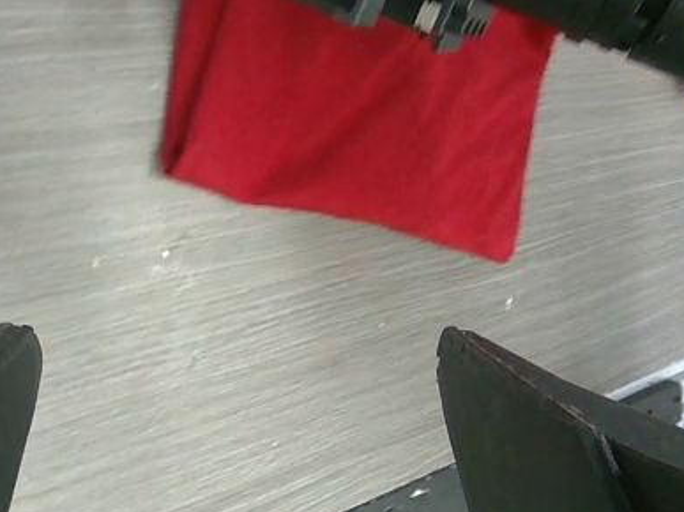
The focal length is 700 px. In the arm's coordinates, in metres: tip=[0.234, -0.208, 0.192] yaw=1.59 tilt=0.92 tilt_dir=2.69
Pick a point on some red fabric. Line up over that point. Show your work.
Red fabric: pixel (308, 112)
Spot straight below the gripper: (32, 267)
Gap right in the image ≈ 0.135 m
Gap up in the image ≈ 0.072 m
Image right, in the arm's axes = (cos(yaw), sin(yaw)) = (cos(1.59), sin(1.59)) = (-0.019, 1.000)
Image up, in the arm's axes = (-sin(yaw), cos(yaw)) = (-1.000, -0.019)
Move = gap right · image right + gap up · image up = 0.135 · (-0.019, 1.000) + 0.072 · (-1.000, -0.019) = (-0.075, 0.134) m
Target = tip + move = (0.234, -0.208) + (-0.075, 0.134) = (0.159, -0.074) m
Length of the move = √((-0.075)² + 0.134²) = 0.154 m
Lined up before moving (within 0.02 m)? 0.154 ≥ 0.02, so no
